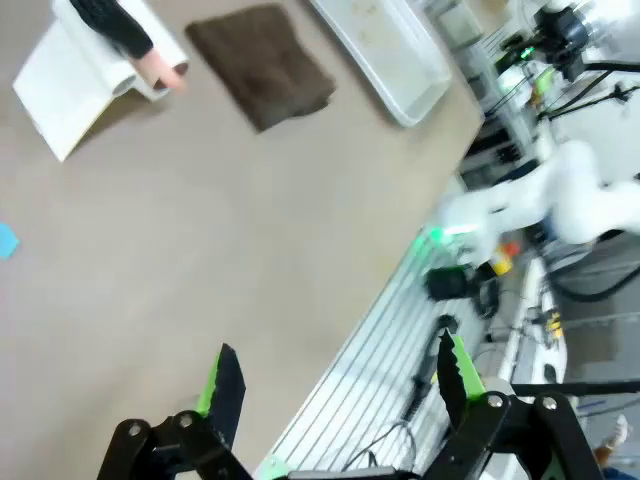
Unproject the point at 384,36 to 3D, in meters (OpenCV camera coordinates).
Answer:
(0.113, -0.438, 0.615)

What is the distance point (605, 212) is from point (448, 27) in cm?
248.8

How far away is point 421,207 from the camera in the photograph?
59.5cm

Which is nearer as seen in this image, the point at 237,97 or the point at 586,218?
the point at 237,97

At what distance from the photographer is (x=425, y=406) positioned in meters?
0.73

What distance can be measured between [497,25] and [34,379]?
272.4 cm

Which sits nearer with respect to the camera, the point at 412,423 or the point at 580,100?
the point at 412,423

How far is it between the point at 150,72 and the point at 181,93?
0.274ft

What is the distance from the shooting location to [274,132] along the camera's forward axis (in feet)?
1.36

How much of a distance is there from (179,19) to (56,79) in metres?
0.19

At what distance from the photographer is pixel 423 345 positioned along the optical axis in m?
0.76

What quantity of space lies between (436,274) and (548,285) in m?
0.68

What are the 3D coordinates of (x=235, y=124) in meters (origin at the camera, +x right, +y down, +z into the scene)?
(-0.103, -0.151, 0.380)

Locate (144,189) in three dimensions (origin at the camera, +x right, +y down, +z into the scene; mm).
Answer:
(-171, -65, 306)

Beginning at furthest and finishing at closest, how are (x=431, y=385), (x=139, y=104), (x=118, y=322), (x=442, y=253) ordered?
1. (x=442, y=253)
2. (x=431, y=385)
3. (x=139, y=104)
4. (x=118, y=322)

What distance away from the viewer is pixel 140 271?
29.5 centimetres

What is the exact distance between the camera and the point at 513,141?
1.74m

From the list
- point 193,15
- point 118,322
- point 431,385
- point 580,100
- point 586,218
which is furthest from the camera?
point 580,100

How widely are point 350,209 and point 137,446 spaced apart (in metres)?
0.42

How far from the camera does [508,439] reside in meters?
0.09

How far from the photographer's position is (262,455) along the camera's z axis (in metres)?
0.34

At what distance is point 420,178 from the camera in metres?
0.61

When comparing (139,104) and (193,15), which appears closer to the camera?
(139,104)
